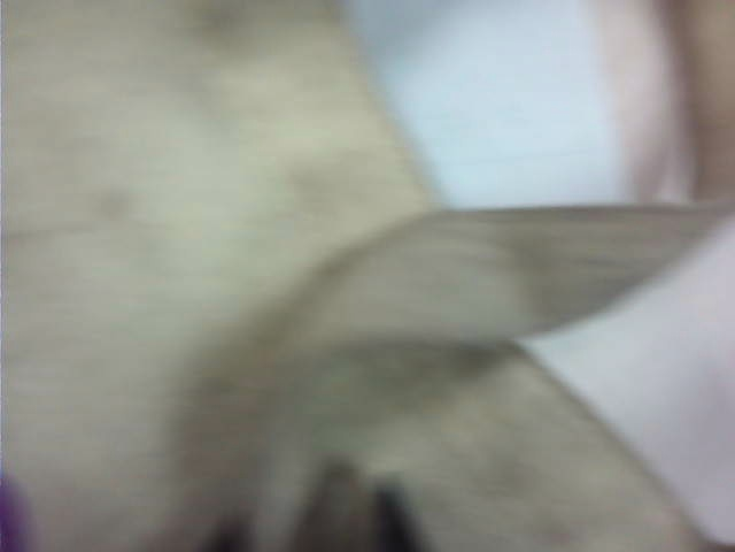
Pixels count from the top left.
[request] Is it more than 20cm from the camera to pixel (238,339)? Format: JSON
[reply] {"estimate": false}
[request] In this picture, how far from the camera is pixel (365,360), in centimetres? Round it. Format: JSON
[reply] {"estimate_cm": 11}
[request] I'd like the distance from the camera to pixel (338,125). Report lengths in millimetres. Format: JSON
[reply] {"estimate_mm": 112}
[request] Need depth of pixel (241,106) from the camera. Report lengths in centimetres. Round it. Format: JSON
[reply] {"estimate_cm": 11}
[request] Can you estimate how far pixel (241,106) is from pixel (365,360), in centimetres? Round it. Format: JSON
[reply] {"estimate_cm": 6}
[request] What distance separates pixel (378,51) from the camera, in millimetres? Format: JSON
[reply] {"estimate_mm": 115}
